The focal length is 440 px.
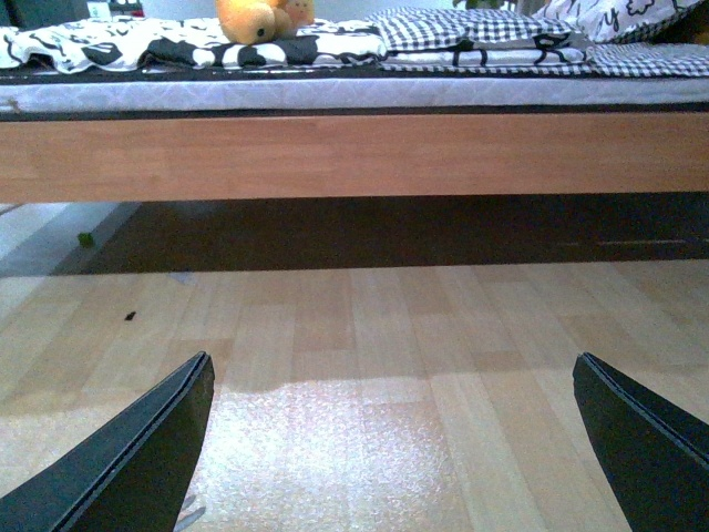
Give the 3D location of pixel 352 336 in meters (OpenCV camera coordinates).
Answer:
(-0.003, 0.145, 0.975)

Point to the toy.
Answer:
(255, 20)

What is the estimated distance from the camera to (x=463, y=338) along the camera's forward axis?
0.96 meters

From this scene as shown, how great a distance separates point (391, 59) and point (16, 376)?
1003 millimetres

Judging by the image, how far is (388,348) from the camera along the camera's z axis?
0.94m

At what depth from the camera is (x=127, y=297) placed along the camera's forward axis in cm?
107.5

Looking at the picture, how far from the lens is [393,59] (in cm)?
94.2

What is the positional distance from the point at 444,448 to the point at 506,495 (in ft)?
0.39

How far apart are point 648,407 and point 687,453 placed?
0.01 m

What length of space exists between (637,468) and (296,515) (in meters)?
0.65

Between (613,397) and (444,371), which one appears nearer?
(613,397)

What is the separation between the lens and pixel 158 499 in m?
0.08

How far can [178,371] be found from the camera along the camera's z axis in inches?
3.60

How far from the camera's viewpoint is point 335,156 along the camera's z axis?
0.91m

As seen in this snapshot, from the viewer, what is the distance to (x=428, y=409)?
803 millimetres

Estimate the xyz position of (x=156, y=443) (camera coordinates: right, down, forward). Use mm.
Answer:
(-35, 31, 77)

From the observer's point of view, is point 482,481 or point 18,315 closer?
point 482,481
